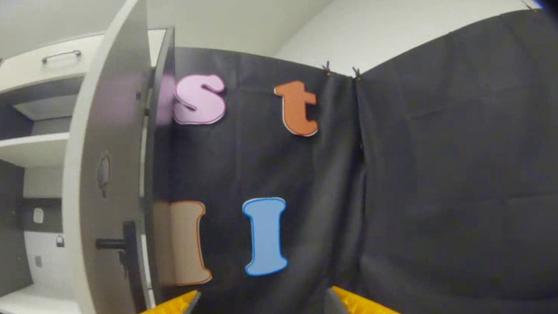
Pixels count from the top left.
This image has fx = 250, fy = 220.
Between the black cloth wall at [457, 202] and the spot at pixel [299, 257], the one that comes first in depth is the black cloth wall at [457, 202].
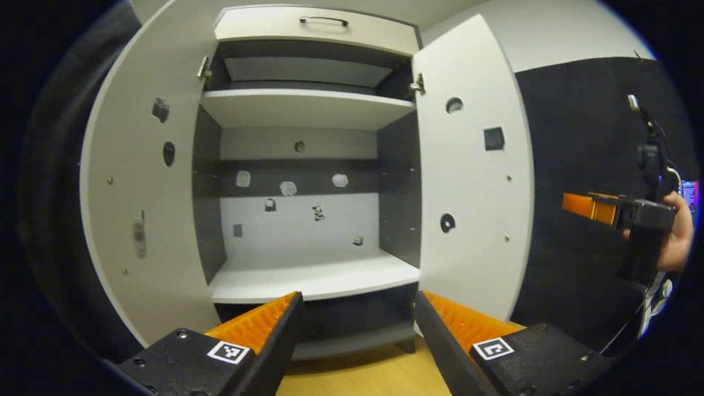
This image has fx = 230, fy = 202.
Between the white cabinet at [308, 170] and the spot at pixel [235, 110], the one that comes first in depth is the spot at pixel [235, 110].
